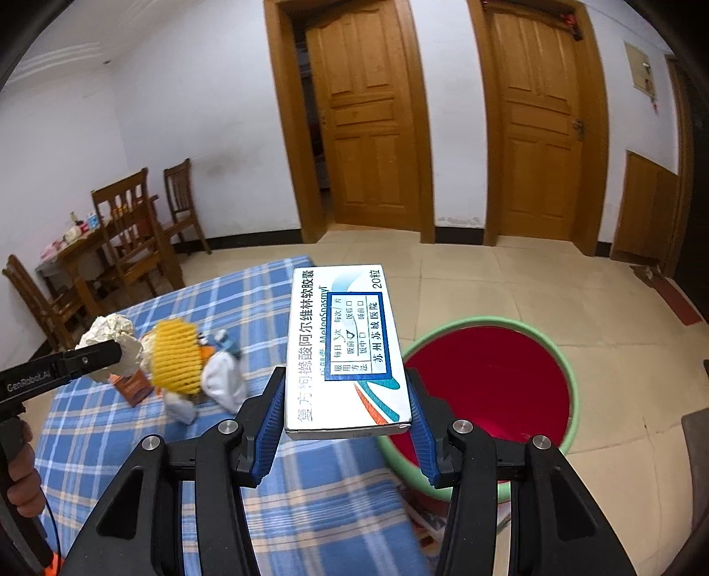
camera depth of the spot at pixel (x=441, y=417) (metres): 0.082
depth gap the round bin at (x=572, y=381) vs the flat white medicine box at (x=346, y=350) (metres): 0.108
nearest to cam (the spot at pixel (x=390, y=345)|the spot at pixel (x=499, y=446)): spot at pixel (x=499, y=446)
sensor-to-spot at pixel (x=218, y=204) distance (metres): 2.045
the spot at pixel (x=322, y=355) camera distance (metres): 0.110
closer to viewer the spot at pixel (x=497, y=181) vs the spot at pixel (x=507, y=471): spot at pixel (x=507, y=471)
Euclidean the round bin at (x=572, y=381)–the spot at pixel (x=322, y=355) (metres): 0.288
